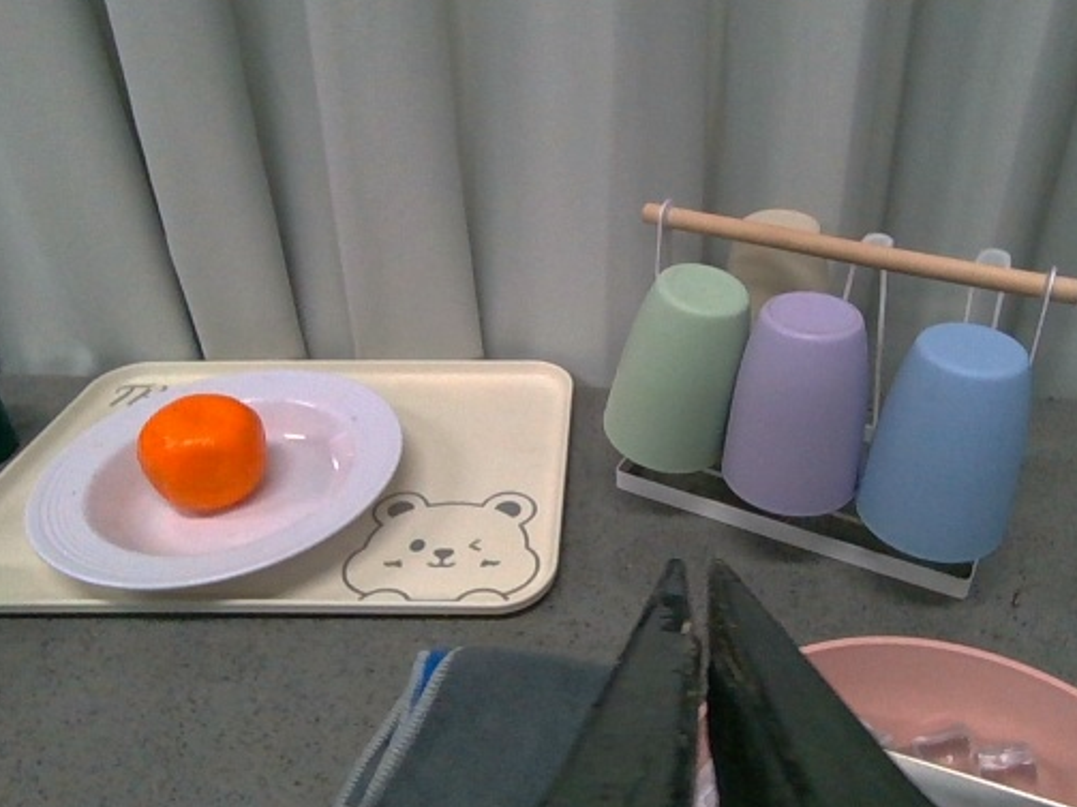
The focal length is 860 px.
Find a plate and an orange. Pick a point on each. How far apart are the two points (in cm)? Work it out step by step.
Plate: pixel (97, 519), depth: about 51.4 cm
Orange: pixel (202, 448), depth: about 51.6 cm
Difference in the image plane: about 7.7 cm
Depth difference = 51.6 - 51.4 = 0.2 cm
Distance = sqrt(difference in the image plane^2 + depth difference^2) = sqrt(7.7^2 + 0.2^2) = 7.7 cm
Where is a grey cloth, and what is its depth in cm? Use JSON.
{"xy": [467, 752], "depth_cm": 38.4}
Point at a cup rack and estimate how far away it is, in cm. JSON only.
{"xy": [840, 534], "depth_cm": 50.9}
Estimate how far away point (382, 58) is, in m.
0.552
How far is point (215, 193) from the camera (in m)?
0.602
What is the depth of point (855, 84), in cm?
55.8
